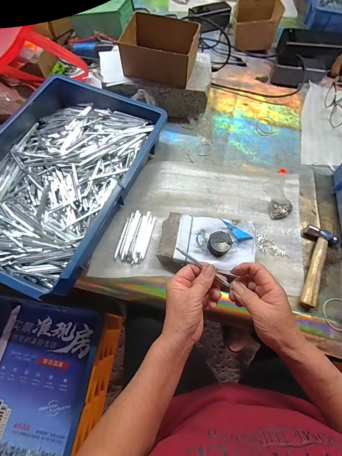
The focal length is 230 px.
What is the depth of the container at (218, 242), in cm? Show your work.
Opposite edges: (219, 231), (219, 257)
Real span ≈ 4.6 cm
Span in pixels = 257 - 231 = 26 px
Depth = focal length * real span / span in pixels = 230 * 4.6 / 26 = 40.7 cm
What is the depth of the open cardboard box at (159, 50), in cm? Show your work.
Opposite edges: (118, 40), (195, 57)
Real span ≈ 17.6 cm
Span in pixels = sqrt((195 - 118)^2 + (57 - 40)^2) = 79 px
Depth = focal length * real span / span in pixels = 230 * 17.6 / 79 = 51.2 cm
